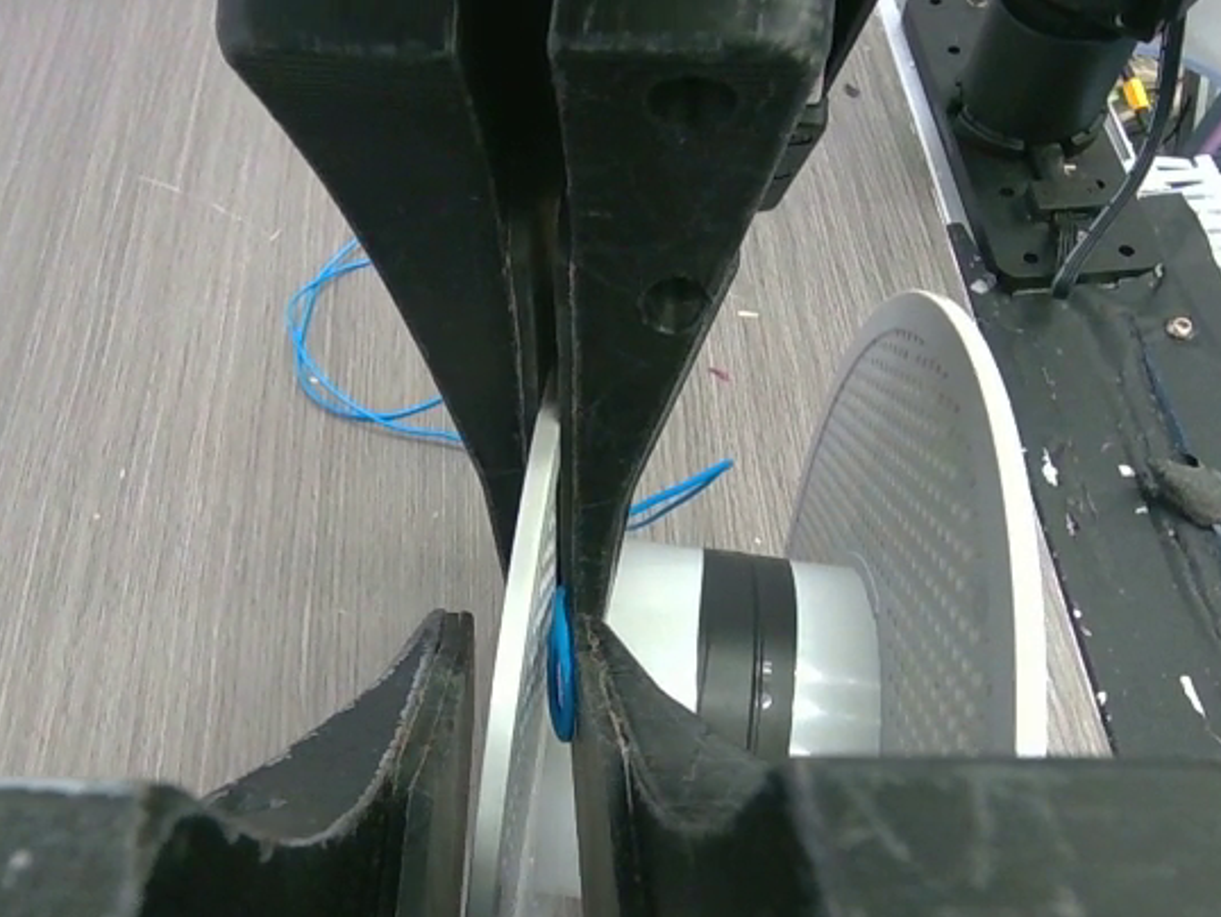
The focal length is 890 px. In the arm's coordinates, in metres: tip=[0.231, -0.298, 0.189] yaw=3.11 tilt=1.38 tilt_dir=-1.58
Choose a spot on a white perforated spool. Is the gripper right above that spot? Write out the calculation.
White perforated spool: at (913, 493)
Going straight down, the gripper lands at: (520, 635)
Gap right in the image ≈ 0.070 m
Gap up in the image ≈ 0.025 m
Image right, in the arm's axes = (cos(yaw), sin(yaw)) = (cos(3.11), sin(3.11)) = (-1.000, 0.032)
Image up, in the arm's axes = (-sin(yaw), cos(yaw)) = (-0.032, -1.000)
Move = gap right * image right + gap up * image up = 0.070 * (-1.000, 0.032) + 0.025 * (-0.032, -1.000) = (-0.071, -0.023) m
Target = tip + move = (0.231, -0.298) + (-0.071, -0.023) = (0.160, -0.321) m
Distance to move = sqrt((-0.071)^2 + (-0.023)^2) = 0.075 m
Lined up (within 0.02 m)? 0.075 >= 0.02, so no
